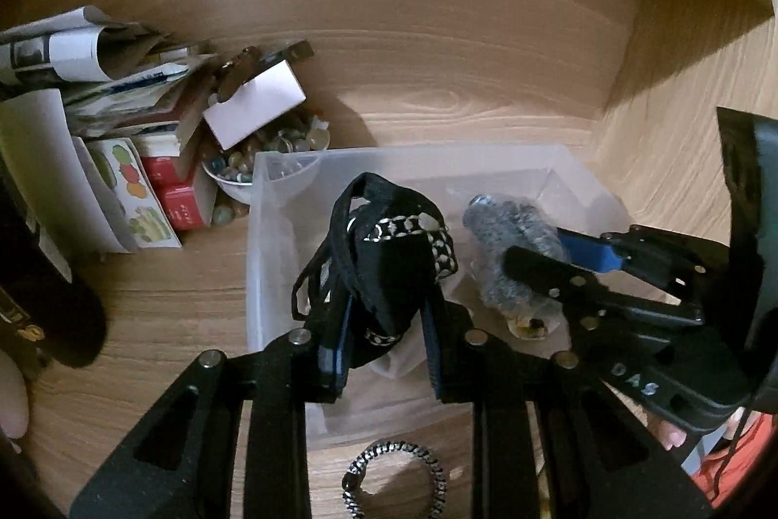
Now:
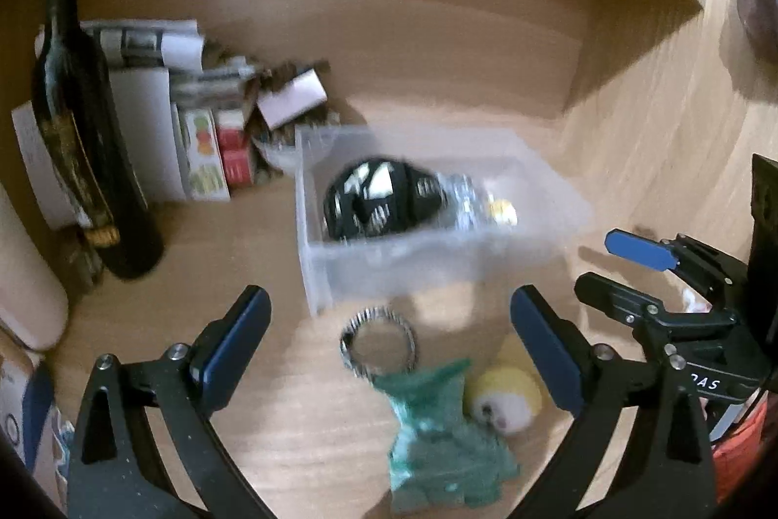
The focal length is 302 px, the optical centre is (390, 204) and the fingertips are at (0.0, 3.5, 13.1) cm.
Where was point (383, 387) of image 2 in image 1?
out of view
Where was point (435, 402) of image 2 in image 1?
out of view
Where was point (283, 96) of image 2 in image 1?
[240, 104]
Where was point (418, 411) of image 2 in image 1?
out of view
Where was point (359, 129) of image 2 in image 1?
[352, 149]
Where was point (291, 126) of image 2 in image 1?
[257, 144]
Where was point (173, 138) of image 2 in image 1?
[87, 179]
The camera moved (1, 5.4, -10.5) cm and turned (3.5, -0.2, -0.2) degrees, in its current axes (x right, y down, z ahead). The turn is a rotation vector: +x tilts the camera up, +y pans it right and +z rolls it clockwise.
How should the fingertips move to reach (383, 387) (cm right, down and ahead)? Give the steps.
Same point in image 1: out of view, so can't triangulate
Estimated depth ≈ 15.0 cm
Right of the camera ≈ -0.4 cm
Down from the camera ≈ 10.5 cm
From the fingertips = (right, down, depth) - fingertips = (-0.4, 10.5, 15.0) - (0.0, 3.5, 13.1) = (-0.4, 7.0, 1.9) cm
Between the fingers? no
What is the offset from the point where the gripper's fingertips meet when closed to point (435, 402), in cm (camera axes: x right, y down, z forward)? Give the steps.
Same point in image 1: out of view, so can't triangulate
Estimated depth ≈ 14.0 cm
Right of the camera ≈ 2.5 cm
Down from the camera ≈ 11.0 cm
From the fingertips = (right, down, depth) - fingertips = (2.5, 11.0, 14.0) - (0.0, 3.5, 13.1) = (2.5, 7.5, 0.9) cm
Between the fingers? no
